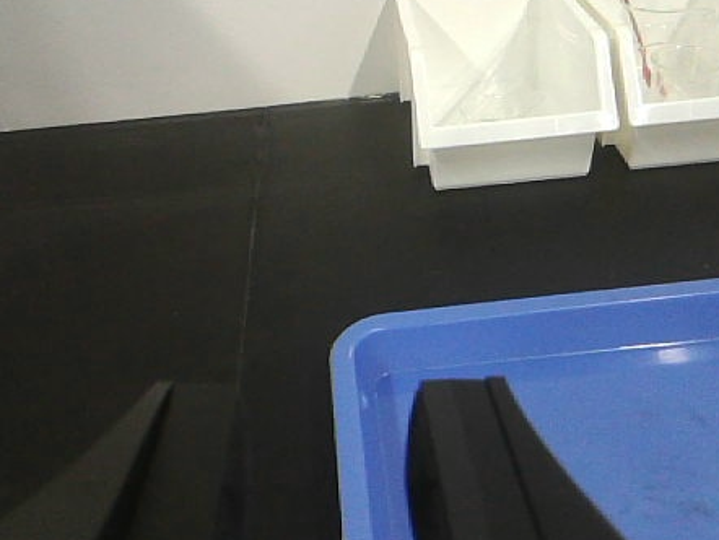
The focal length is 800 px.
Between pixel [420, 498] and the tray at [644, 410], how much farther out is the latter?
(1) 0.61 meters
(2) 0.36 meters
2

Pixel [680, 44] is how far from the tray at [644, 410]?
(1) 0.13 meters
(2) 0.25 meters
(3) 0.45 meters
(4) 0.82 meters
3

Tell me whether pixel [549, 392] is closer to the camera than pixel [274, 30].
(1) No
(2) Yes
2

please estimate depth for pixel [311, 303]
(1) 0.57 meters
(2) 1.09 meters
1

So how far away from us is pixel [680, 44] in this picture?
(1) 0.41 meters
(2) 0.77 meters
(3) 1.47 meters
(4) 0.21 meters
2

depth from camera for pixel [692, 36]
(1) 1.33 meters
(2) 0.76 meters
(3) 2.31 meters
2

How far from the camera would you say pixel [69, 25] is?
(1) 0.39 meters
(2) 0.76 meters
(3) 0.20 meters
2

